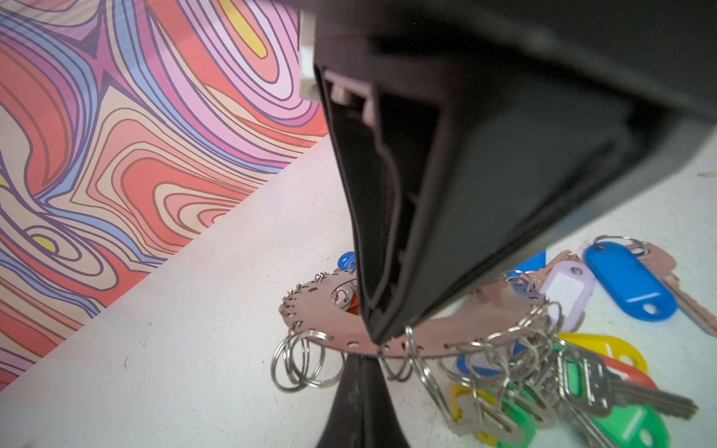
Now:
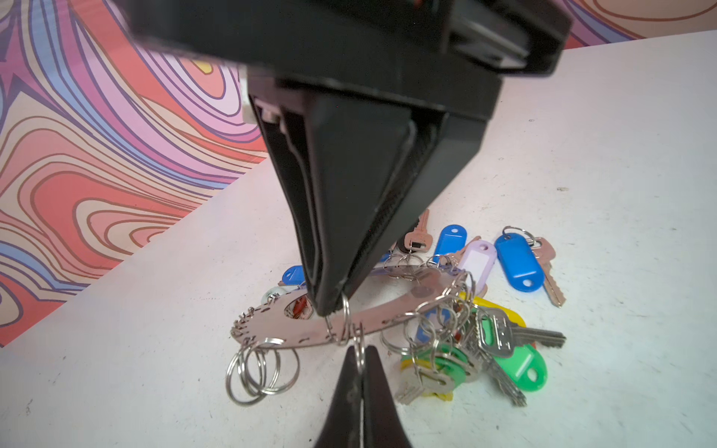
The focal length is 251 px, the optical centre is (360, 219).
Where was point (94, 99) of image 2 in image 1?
[166, 90]
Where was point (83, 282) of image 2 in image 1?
[162, 257]
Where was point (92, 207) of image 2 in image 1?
[167, 190]
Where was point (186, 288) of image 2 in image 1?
[247, 270]
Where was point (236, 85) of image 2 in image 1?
[289, 67]
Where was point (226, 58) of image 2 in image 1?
moved
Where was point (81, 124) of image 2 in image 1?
[157, 113]
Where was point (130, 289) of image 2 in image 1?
[200, 266]
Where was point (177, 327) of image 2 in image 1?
[241, 307]
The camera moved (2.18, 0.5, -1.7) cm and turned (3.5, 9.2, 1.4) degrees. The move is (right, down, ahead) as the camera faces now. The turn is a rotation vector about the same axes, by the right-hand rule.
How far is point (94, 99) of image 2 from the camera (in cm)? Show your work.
In image 1: (166, 90)
Lens distortion: small, but non-square pixels can throw off triangulation
Estimated depth ≈ 40.8 cm
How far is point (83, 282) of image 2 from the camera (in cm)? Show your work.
In image 1: (162, 257)
Lens distortion: small
With the camera's turn undone = (162, 257) rotated by (-3.5, -9.2, -1.4) degrees = (84, 287)
Disparity in y = 287 − 282 = 5 px, too small to triangulate
Estimated depth ≈ 45.4 cm
